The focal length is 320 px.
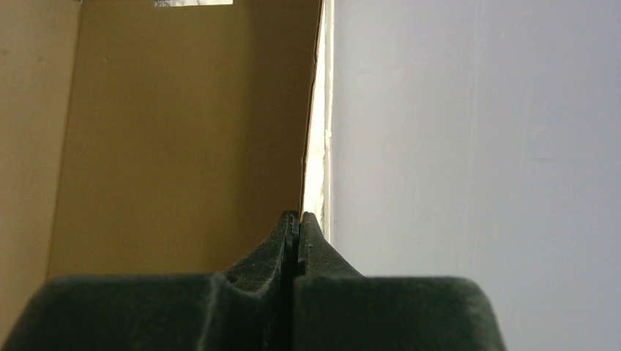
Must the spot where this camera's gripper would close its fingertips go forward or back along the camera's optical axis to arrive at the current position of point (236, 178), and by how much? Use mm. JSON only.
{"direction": "forward", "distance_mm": 58}

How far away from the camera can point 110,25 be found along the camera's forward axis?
0.236 metres

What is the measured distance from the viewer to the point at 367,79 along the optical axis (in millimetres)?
552

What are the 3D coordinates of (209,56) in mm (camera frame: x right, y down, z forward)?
(-70, -82, 215)

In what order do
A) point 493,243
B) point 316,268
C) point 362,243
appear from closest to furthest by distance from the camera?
point 316,268 < point 493,243 < point 362,243

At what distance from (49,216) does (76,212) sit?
0.019 metres

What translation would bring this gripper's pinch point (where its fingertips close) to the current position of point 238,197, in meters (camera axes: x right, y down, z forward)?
(-0.043, -0.006, 0.057)

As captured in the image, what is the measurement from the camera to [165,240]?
0.722ft

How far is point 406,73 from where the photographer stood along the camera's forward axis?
51.4 cm

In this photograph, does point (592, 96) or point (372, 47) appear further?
point (372, 47)

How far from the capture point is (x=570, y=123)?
1.332 ft

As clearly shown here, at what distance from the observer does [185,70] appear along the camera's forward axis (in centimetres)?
22.1

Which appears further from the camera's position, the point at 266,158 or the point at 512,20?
the point at 512,20

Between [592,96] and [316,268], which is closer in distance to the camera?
[316,268]

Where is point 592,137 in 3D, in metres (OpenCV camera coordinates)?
(0.353, -0.050, 0.395)

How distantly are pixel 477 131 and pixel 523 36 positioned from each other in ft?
0.446

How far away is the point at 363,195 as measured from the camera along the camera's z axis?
588mm

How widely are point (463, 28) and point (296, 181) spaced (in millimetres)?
415

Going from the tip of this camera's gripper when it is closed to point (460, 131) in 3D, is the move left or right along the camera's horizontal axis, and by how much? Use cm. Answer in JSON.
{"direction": "right", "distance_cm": 23.1}

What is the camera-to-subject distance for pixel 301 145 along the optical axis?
19.3 cm

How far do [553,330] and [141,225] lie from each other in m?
0.550

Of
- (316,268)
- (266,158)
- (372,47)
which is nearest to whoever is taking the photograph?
(316,268)

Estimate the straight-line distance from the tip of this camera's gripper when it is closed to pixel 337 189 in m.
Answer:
0.469

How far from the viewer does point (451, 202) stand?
50.4 cm

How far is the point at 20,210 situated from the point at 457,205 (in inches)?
20.27

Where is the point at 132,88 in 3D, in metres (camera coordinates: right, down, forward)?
(-0.132, -0.066, 0.231)

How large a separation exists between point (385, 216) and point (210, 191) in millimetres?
414
